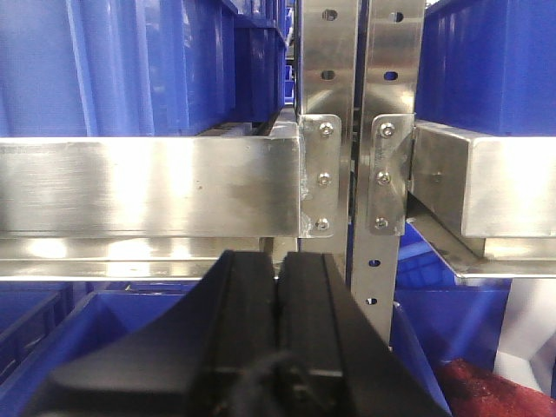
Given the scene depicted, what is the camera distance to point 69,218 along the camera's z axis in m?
0.28

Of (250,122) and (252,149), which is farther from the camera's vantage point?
(250,122)

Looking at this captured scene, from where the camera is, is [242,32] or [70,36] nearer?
[70,36]

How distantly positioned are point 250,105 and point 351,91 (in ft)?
1.18

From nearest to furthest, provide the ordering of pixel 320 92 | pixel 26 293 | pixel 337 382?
1. pixel 337 382
2. pixel 320 92
3. pixel 26 293

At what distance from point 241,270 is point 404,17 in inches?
13.24

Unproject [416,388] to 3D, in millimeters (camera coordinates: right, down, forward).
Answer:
(23, 31, 66)

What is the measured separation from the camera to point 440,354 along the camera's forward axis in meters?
1.02

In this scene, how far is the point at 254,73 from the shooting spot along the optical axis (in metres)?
0.71

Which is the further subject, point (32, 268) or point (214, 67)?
point (214, 67)

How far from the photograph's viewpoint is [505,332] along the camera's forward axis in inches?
39.09

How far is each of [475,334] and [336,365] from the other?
3.605ft

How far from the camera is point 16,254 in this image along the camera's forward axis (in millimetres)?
306

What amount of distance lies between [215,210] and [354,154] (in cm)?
19.4

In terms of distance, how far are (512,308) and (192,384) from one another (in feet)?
3.64

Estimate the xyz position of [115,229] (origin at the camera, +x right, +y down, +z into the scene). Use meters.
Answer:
(-0.100, 0.028, 0.282)

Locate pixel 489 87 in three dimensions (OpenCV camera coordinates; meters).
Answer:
(0.207, -0.093, 0.402)

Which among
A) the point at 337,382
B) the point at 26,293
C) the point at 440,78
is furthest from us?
the point at 26,293

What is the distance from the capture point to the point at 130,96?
30.4 centimetres

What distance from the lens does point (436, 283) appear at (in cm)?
103.6

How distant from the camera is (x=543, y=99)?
0.38 m

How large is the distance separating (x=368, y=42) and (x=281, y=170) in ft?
0.57

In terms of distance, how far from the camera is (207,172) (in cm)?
27.0
